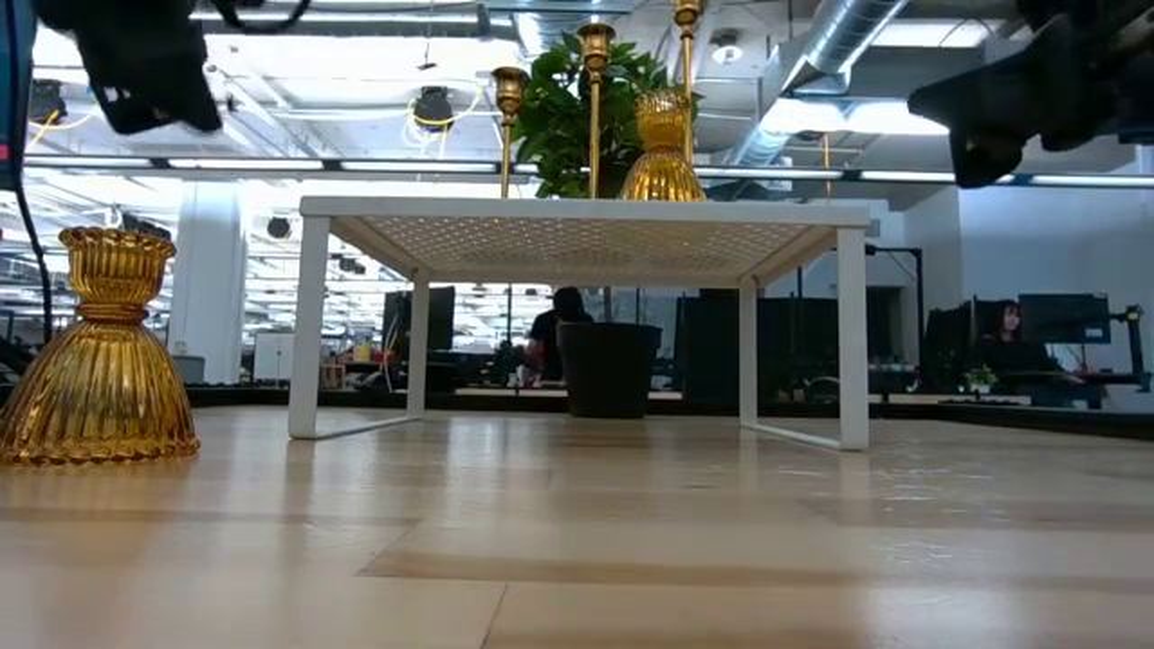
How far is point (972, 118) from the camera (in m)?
0.347
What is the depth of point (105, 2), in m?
0.269
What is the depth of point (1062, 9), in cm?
35.6
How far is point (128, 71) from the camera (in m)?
0.352
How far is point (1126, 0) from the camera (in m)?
0.327
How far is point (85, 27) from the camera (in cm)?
29.0
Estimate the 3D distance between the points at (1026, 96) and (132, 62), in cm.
52.2
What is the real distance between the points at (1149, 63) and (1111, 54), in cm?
3.8
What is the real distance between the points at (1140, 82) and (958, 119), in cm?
8.3
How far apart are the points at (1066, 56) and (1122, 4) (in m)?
0.054
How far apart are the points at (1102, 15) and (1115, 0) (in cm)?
1.2
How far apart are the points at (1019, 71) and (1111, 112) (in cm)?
5.2
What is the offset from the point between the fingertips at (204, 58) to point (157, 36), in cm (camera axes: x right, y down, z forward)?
-1.8, -0.7, -0.7
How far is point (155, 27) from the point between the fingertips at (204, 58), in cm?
2.1
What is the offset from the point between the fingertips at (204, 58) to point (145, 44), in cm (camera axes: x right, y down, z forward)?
-2.8, -0.6, -0.1
